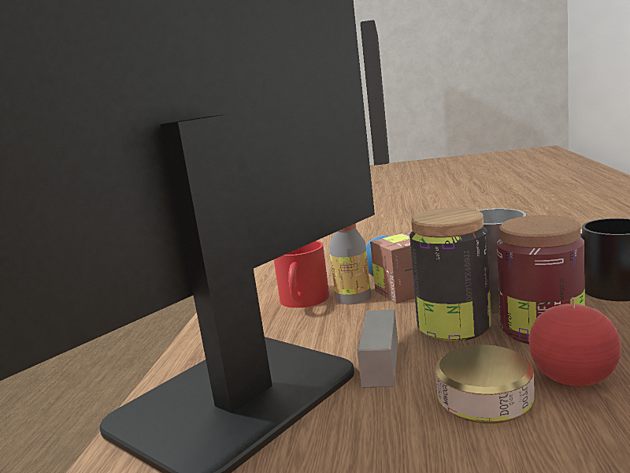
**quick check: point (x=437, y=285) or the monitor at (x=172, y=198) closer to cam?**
The monitor at (x=172, y=198).

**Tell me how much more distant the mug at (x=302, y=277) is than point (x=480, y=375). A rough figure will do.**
~11 inches.

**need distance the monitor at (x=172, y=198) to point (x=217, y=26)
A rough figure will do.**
~6 inches.

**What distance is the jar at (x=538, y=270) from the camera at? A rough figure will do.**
~22 inches.

